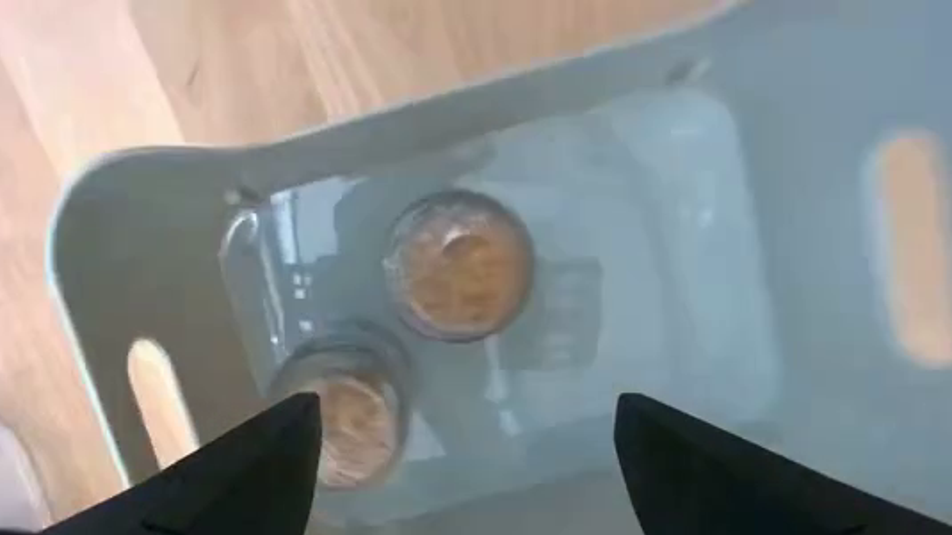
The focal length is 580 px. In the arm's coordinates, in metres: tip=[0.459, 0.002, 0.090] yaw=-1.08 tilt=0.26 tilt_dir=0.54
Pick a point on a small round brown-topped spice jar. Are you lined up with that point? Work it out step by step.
Small round brown-topped spice jar: at (458, 258)
Going straight down, the gripper lands at: (451, 356)
Offset right in the picture ≈ -0.001 m
Offset up in the picture ≈ 0.032 m
Picture right, in the arm's axes = (cos(yaw), sin(yaw)) = (cos(-1.08), sin(-1.08)) = (0.471, -0.882)
Picture up, in the arm's axes = (-sin(yaw), cos(yaw)) = (0.882, 0.471)
Move = offset right × picture right + offset up × picture up = -0.001 × (0.471, -0.882) + 0.032 × (0.882, 0.471) = (0.028, 0.016) m
Goal = tip + move = (0.459, 0.002) + (0.028, 0.016) = (0.487, 0.018) m
Length of the move = √(0.028² + 0.016²) = 0.032 m
Lined up (within 0.02 m)? 0.032 ≥ 0.02, so no
